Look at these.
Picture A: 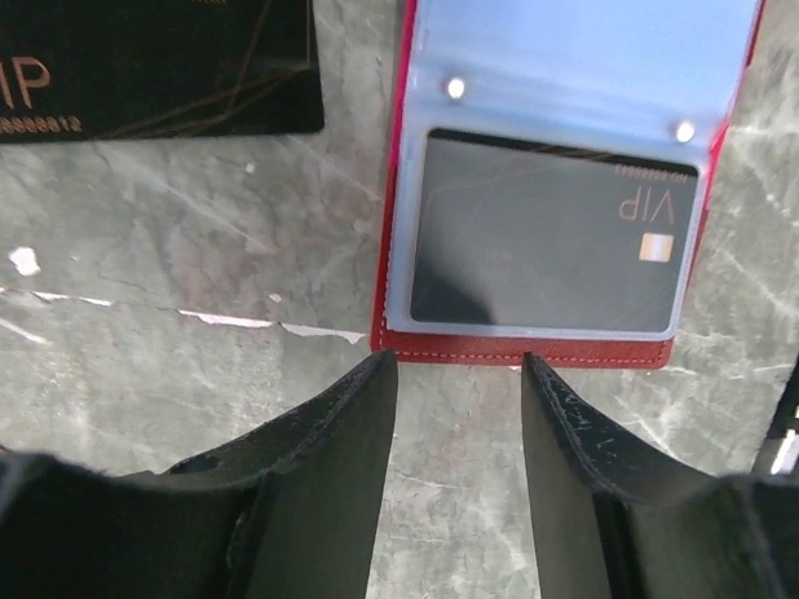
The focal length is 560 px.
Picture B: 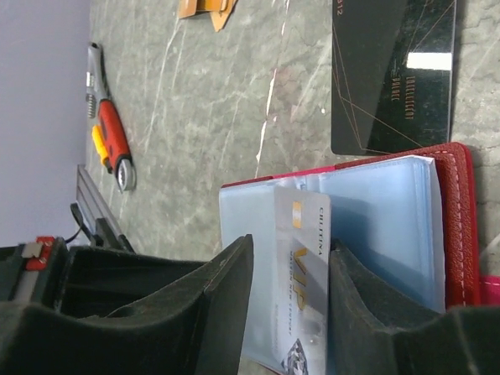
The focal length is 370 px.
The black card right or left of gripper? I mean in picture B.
Right
